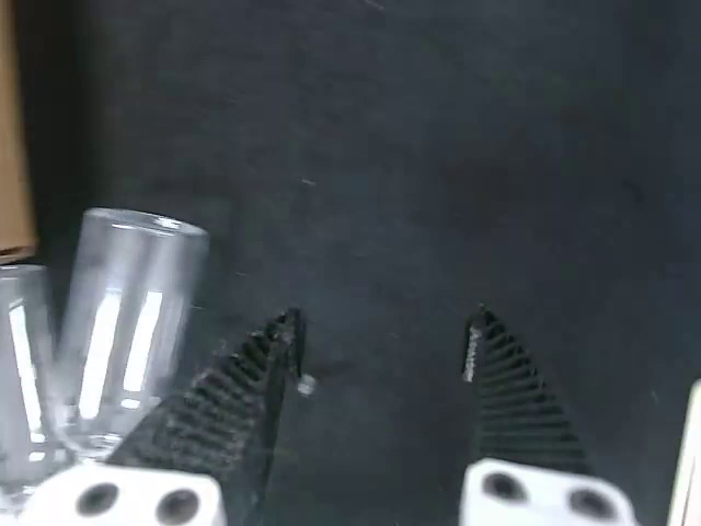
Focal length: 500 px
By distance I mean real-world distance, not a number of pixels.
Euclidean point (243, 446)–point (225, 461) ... 0.4 cm
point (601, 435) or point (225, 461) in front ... point (225, 461)
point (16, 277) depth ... 19.9 cm
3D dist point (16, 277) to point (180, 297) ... 6.3 cm
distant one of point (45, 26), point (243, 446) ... point (45, 26)
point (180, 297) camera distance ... 21.4 cm
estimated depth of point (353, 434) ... 23.2 cm
